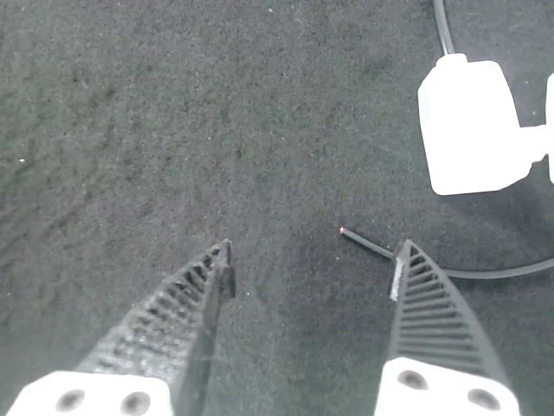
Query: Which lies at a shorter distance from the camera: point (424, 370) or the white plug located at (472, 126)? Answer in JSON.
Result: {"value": "point (424, 370)"}
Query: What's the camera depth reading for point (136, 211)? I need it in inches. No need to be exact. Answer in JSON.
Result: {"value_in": 7}
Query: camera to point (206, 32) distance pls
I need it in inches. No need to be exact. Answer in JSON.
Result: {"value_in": 7}
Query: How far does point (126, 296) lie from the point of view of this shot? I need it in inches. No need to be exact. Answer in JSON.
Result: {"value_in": 6}
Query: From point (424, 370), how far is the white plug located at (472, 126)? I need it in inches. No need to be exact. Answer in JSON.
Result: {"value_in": 4}
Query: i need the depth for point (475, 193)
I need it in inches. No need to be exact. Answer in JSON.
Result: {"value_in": 6}
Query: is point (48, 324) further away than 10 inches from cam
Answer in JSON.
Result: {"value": false}
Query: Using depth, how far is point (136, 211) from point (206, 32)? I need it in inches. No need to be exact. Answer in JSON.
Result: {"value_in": 3}
